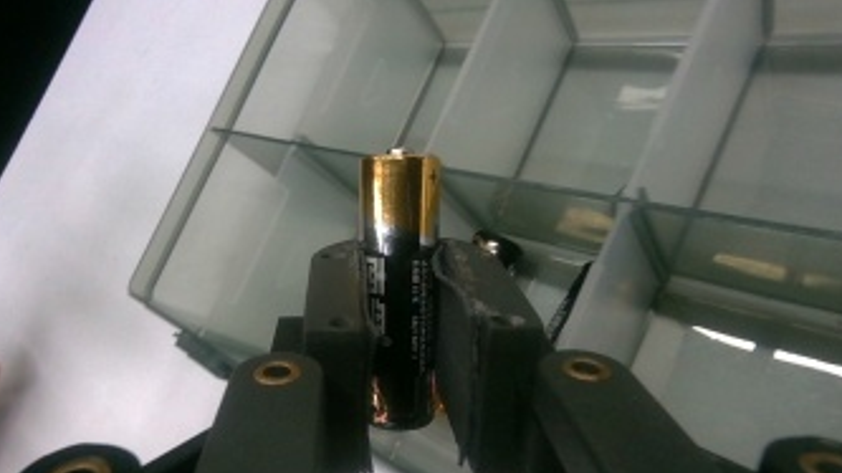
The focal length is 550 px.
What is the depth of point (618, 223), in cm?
9.9
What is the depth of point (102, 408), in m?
0.253
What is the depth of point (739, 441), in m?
0.113
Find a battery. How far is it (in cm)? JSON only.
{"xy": [398, 173], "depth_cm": 8.3}
